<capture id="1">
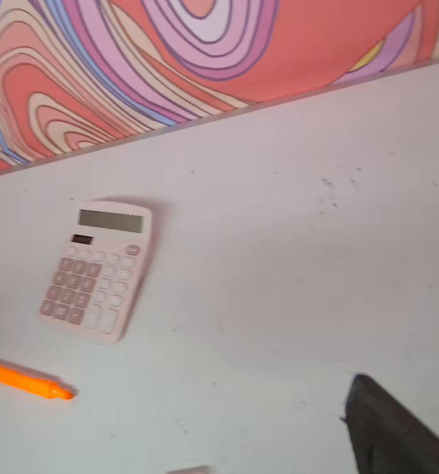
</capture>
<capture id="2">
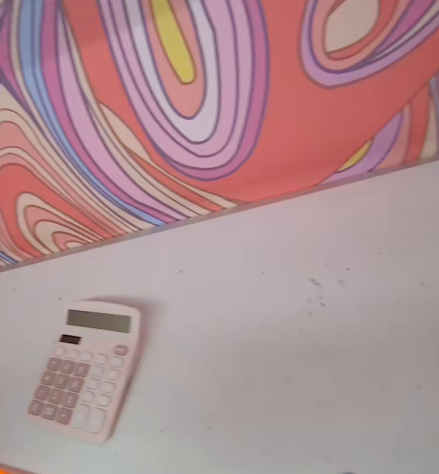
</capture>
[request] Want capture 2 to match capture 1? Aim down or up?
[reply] down
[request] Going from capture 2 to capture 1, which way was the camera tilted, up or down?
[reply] down
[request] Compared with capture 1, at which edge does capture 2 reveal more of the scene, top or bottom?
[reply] top
